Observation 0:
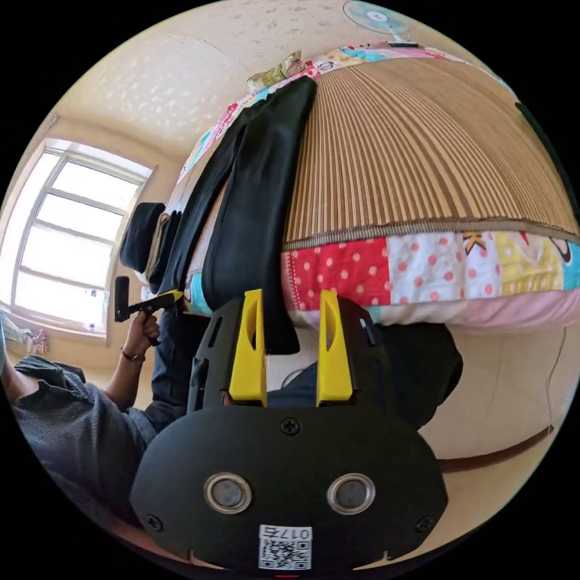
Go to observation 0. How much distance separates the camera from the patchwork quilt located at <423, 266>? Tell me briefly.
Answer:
Looks like 15.9 centimetres.
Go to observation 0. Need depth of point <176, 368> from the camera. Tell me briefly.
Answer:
I'd estimate 58.7 centimetres.
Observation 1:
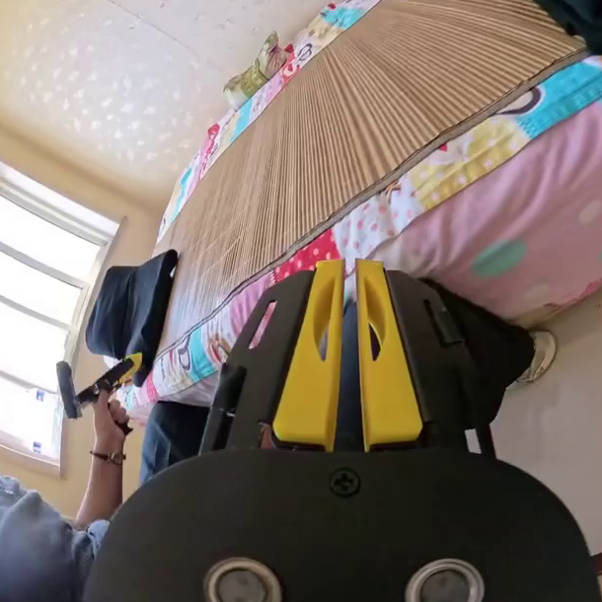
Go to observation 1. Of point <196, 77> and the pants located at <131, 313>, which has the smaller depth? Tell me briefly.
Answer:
Looks like the pants located at <131, 313>.
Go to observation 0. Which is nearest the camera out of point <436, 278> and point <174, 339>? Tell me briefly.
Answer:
Point <436, 278> is closer to the camera.
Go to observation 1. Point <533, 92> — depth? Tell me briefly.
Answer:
Approximately 20.4 centimetres.
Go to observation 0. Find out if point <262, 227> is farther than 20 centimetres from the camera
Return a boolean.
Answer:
True
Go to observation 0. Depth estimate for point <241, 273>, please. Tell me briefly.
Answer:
I'd estimate 32.6 centimetres.
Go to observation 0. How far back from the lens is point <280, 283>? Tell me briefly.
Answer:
29.0 centimetres or so.
